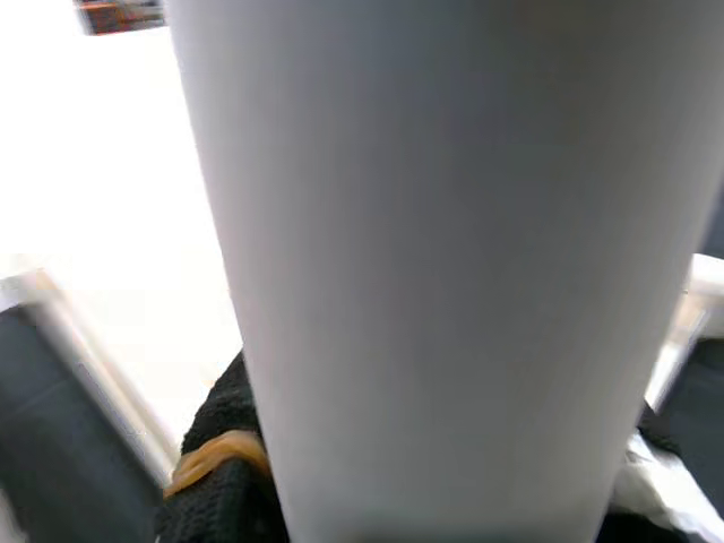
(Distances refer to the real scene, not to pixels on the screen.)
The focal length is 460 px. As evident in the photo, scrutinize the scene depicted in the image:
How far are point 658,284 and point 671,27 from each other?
0.084 ft

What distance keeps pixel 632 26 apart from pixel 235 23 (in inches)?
1.34

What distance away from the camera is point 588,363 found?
5.0 centimetres

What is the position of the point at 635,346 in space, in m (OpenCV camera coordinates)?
(0.032, 0.009, 0.053)

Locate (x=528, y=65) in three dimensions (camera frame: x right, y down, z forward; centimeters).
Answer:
(1.4, -1.7, 3.9)

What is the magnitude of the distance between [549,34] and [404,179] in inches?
0.66

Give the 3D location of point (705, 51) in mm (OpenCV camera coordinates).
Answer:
(29, -18, 39)

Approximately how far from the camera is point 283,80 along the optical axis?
0.042 metres

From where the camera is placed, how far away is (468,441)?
0.054 metres

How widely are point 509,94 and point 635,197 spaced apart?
16mm

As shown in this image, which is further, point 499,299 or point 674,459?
point 674,459

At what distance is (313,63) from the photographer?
0.040 m

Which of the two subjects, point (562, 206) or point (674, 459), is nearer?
point (562, 206)

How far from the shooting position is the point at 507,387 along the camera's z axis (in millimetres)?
50

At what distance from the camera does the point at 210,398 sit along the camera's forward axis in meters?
0.071

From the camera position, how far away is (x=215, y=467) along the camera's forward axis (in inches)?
2.40

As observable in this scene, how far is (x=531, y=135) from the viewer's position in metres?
0.040

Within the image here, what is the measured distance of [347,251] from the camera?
0.045 meters

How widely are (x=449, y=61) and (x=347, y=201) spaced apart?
0.58 inches
